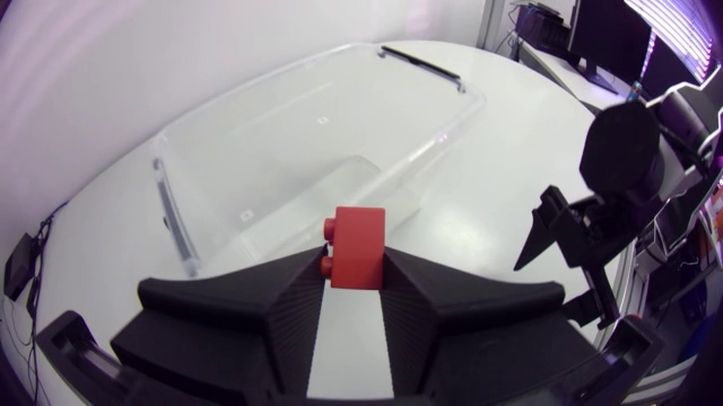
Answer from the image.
- 4.5cm wide hole, the brick @ 360,235 pass or not
(Y/N)
= Y
- please estimate depth for the container @ 316,118
Give it in centimetres. Just the number.
= 31.3
- Measure the brick @ 360,235 for me, longest side. Give it in centimetres. Just the number.
= 3.4
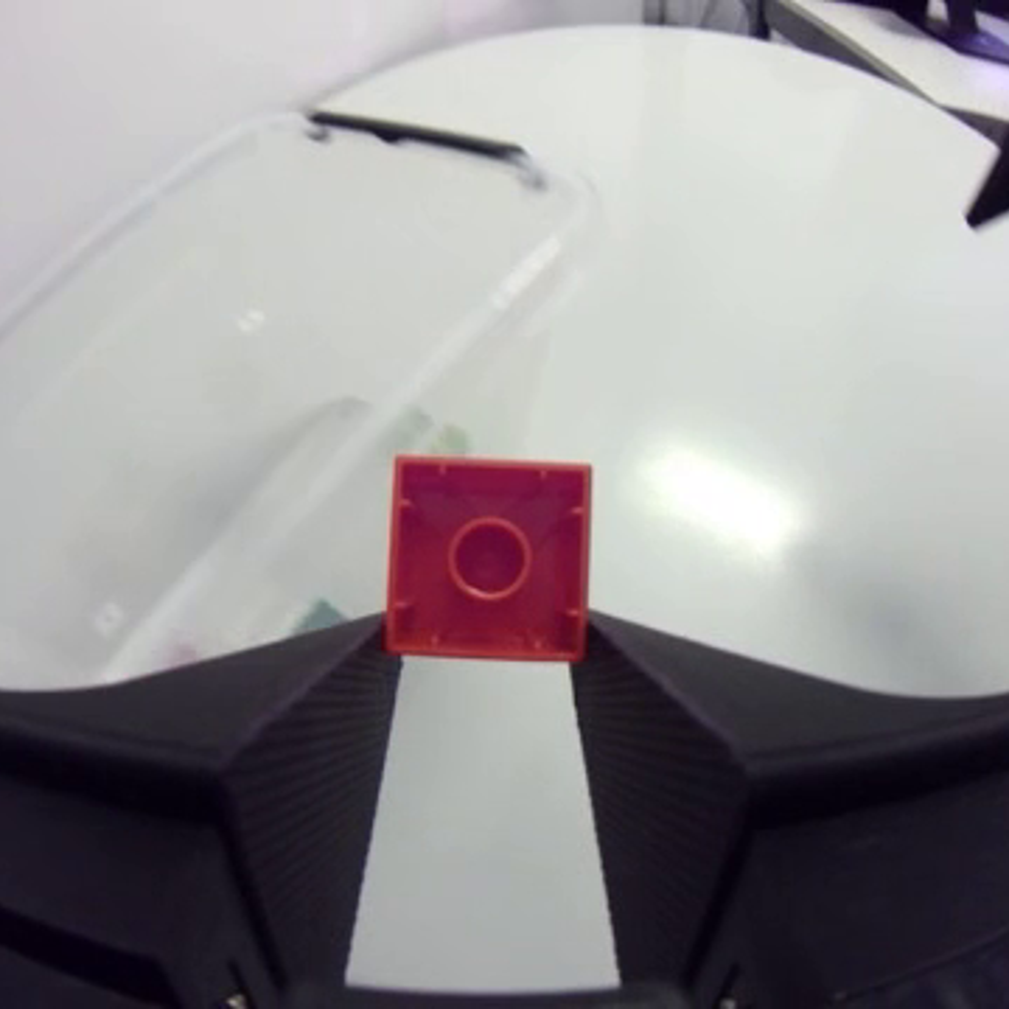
- 8cm wide hole, the red brick @ 489,561 pass or not
(Y/N)
= Y
- please estimate depth for the red brick @ 489,561
Give it in centimetres. Just the number.
= 10.3
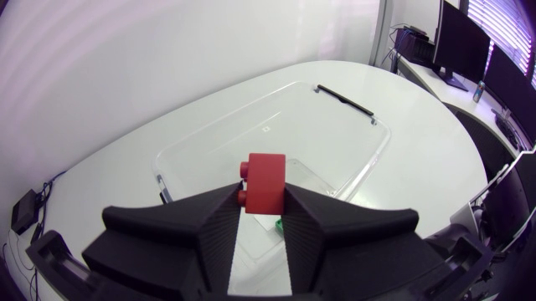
- please estimate depth for the red brick @ 266,179
Give it in centimetres. Just the number.
= 10.1
